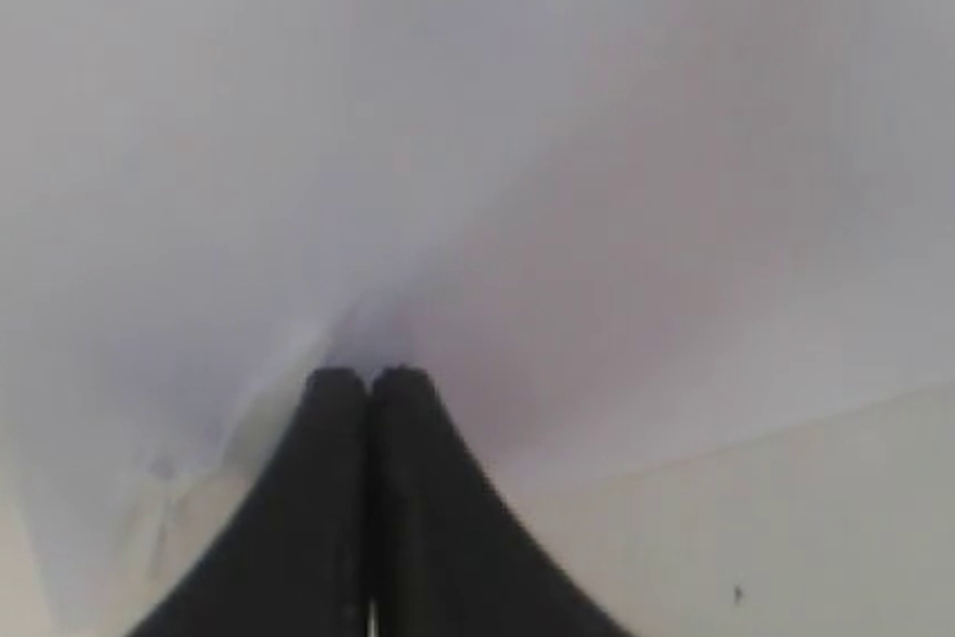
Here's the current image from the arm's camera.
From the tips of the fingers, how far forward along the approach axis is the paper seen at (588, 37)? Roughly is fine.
About 2 centimeters, forward only.
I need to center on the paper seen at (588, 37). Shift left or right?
Pretty sure it's right.
